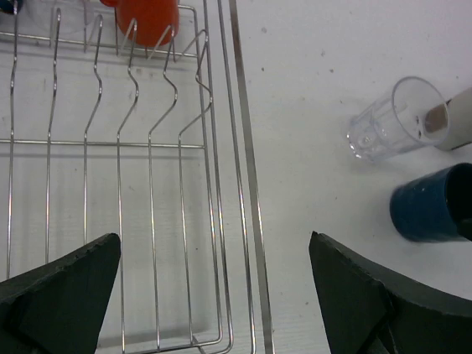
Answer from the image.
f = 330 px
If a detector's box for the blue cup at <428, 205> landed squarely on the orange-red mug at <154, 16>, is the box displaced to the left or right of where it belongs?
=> left
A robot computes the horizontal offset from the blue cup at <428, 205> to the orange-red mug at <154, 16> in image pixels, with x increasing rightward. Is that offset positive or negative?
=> negative
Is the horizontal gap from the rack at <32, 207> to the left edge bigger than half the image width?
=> no
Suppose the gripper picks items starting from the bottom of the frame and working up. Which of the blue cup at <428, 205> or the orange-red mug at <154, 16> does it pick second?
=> the orange-red mug
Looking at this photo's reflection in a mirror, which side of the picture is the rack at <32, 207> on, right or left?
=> right
